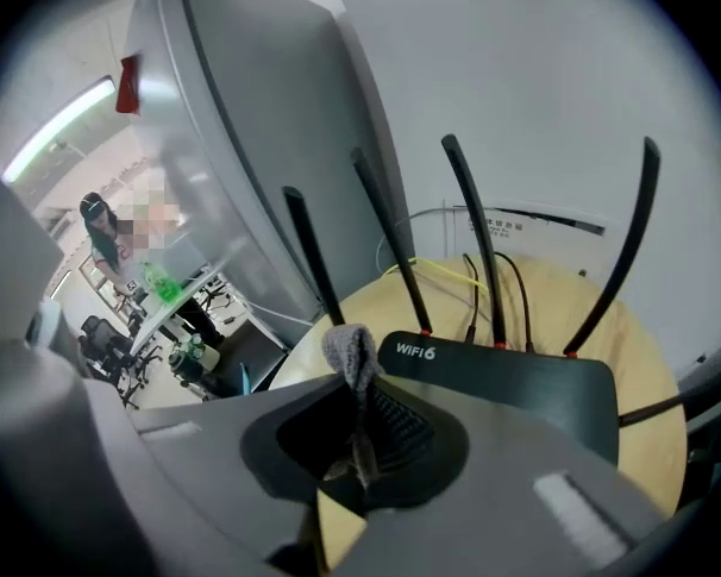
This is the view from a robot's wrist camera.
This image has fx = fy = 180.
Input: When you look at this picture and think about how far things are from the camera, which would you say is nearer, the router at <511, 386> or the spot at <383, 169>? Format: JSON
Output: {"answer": "router at <511, 386>"}
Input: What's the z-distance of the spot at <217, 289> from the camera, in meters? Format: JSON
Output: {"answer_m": 2.297}
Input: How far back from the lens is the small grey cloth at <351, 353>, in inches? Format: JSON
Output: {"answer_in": 3.9}
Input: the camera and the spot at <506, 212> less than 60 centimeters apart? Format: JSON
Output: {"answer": true}
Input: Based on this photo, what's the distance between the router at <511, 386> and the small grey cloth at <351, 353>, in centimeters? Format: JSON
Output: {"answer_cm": 14.1}
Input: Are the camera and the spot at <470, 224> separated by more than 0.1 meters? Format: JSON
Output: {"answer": true}
